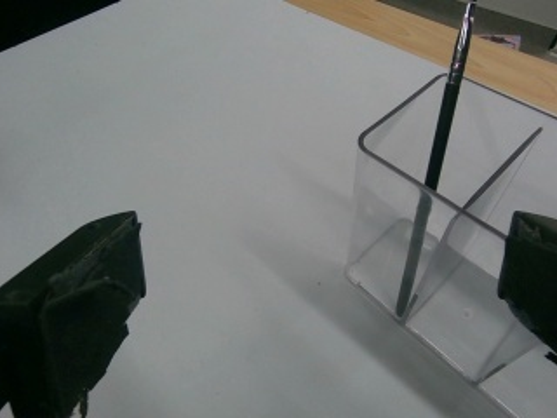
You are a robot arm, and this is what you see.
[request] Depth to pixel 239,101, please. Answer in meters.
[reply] 0.320 meters
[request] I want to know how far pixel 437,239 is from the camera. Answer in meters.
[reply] 0.132 meters
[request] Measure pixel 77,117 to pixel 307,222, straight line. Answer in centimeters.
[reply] 22.5 centimeters
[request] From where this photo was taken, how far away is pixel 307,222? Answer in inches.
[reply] 9.5 inches
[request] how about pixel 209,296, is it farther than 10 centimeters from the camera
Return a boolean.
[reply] true
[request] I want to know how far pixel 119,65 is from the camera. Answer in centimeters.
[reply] 36.7 centimeters
